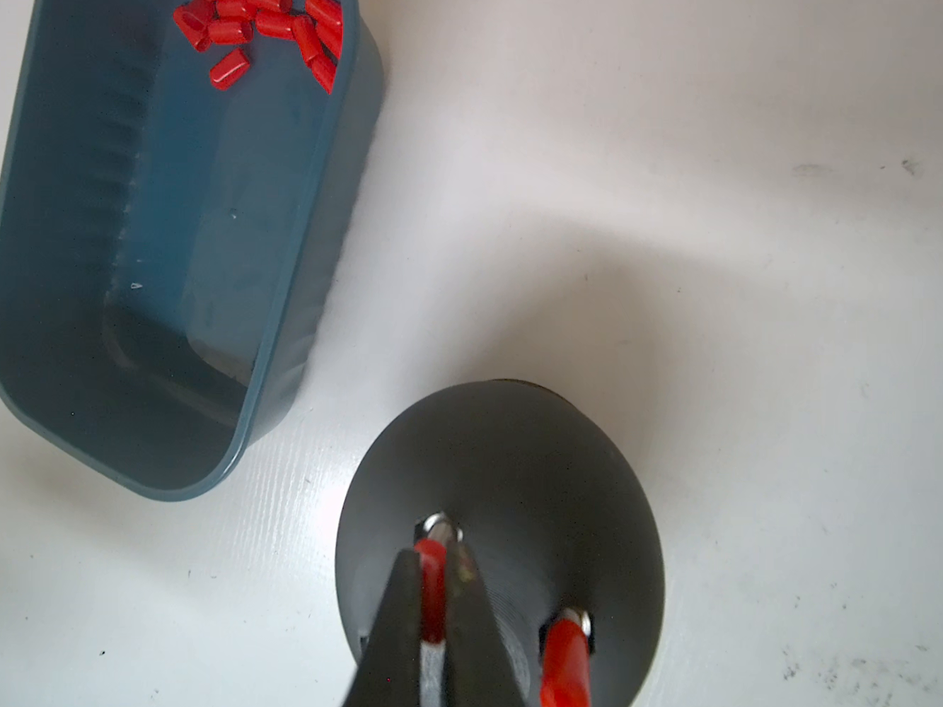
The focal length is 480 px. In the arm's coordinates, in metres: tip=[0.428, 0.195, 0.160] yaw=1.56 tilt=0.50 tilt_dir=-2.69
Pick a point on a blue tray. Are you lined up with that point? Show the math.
Blue tray: at (180, 193)
Going straight down, the gripper lands at: (466, 486)
Gap right in the image ≈ -0.193 m
Gap up in the image ≈ 0.110 m
Image right, in the arm's axes = (cos(yaw), sin(yaw)) = (cos(1.56), sin(1.56)) = (0.011, 1.000)
Image up, in the arm's axes = (-sin(yaw), cos(yaw)) = (-1.000, 0.011)
Move = gap right × image right + gap up × image up = -0.193 × (0.011, 1.000) + 0.110 × (-1.000, 0.011) = (-0.112, -0.192) m
Goal = tip + move = (0.428, 0.195) + (-0.112, -0.192) = (0.316, 0.003) m
Length of the move = √((-0.112)² + (-0.192)²) = 0.222 m
Lined up (within 0.02 m)? 0.222 ≥ 0.02, so no
